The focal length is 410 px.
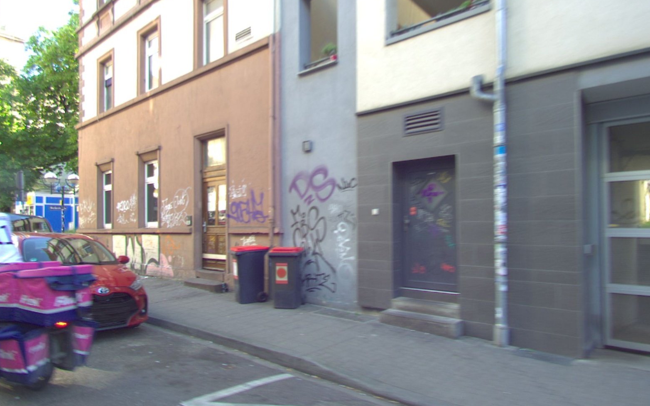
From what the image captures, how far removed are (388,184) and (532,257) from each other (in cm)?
227

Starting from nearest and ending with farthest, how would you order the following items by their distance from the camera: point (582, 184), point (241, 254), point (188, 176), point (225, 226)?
point (582, 184) < point (241, 254) < point (225, 226) < point (188, 176)

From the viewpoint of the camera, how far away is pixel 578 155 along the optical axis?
5065 mm

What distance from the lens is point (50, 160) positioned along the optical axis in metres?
24.0

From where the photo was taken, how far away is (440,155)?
6370mm

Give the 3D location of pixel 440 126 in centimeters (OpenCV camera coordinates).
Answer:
(163, -105, 606)

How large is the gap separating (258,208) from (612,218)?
19.2 feet

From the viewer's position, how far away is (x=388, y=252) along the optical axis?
6.56 metres

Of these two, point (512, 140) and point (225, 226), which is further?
point (225, 226)

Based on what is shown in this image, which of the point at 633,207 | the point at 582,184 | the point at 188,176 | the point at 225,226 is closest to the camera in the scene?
the point at 582,184

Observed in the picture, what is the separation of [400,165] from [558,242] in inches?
99.5

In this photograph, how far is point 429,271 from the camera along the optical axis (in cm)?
647

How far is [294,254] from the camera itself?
281 inches

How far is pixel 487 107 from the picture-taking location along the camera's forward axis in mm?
5715

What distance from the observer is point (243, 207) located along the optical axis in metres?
8.80

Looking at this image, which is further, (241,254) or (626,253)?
(241,254)

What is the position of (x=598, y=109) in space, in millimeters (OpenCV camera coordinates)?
(3515, -1163, 5612)

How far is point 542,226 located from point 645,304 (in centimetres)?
159

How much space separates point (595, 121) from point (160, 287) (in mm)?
9634

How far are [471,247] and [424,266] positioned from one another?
0.92 metres

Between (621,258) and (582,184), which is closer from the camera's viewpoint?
(582,184)

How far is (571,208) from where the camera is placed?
507 centimetres

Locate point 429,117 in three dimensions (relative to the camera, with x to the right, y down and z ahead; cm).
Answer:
(152, -121, 619)
